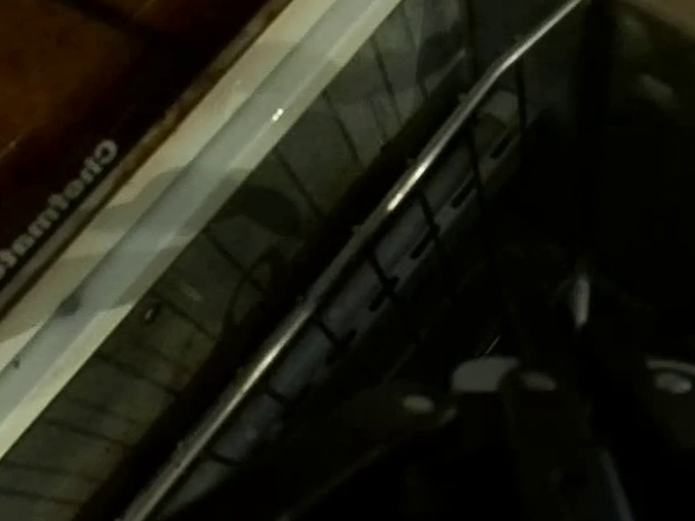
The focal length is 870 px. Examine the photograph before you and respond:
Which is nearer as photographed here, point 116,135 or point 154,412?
point 116,135

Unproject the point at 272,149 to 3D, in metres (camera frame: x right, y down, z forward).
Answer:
(-0.019, -0.028, 0.223)

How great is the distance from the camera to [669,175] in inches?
10.74

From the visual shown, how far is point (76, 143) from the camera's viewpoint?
21.8cm

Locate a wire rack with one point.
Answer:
(387, 213)

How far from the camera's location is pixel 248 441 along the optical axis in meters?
0.291

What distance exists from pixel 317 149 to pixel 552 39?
0.242 feet

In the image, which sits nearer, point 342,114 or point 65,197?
point 65,197

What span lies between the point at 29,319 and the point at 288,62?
83 mm

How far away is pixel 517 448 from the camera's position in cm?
10.2

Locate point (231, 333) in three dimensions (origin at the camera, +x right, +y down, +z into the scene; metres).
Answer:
(-0.036, 0.023, 0.275)

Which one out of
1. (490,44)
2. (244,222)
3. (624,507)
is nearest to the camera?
(624,507)

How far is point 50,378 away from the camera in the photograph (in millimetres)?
198

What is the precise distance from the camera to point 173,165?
0.659ft

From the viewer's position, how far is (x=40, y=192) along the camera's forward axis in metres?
0.217

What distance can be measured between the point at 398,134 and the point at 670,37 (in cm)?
8.8

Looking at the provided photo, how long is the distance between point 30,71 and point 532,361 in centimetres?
12.8

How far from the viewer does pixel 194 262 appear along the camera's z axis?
0.232 m
